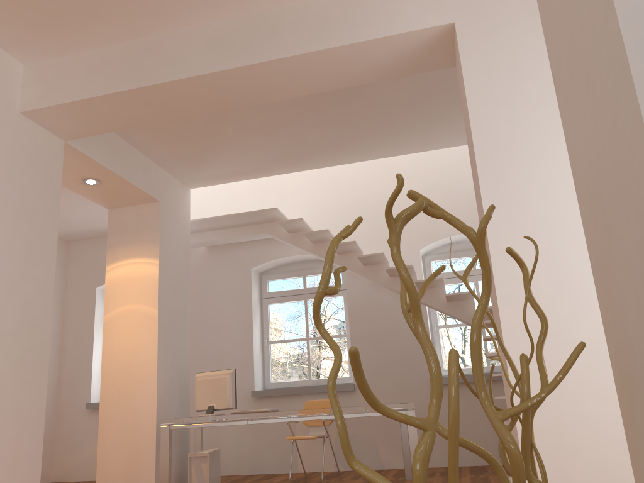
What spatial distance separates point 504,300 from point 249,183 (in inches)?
218

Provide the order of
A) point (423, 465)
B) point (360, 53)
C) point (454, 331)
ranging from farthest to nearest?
point (454, 331)
point (360, 53)
point (423, 465)

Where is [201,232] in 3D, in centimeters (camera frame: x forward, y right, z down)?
(721, -156, -12)

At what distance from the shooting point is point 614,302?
31.5 inches

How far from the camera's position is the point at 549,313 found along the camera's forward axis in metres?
2.87

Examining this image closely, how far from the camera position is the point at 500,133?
3.18 m

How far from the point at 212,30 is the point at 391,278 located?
356 cm

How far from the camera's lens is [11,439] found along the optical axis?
144 inches

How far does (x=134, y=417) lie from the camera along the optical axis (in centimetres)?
545

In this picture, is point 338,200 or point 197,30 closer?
point 197,30

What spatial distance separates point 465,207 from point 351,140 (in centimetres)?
212

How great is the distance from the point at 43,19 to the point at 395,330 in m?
4.99

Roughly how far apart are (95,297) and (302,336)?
10.9 feet

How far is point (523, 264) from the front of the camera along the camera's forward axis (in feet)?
3.11

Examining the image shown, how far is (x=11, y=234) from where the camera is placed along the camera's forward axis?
388 cm

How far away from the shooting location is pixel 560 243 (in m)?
2.95

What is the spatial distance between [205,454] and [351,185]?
154 inches

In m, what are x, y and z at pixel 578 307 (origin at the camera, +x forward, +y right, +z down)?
(2.84, 1.31, 0.34)

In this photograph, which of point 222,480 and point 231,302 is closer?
point 222,480

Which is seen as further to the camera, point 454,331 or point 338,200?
point 454,331

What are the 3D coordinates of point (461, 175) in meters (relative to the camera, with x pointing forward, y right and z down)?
(7.26, 1.82, -0.86)

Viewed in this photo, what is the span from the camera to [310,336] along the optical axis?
30.7 feet

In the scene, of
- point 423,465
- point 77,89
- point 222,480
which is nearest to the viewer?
point 423,465
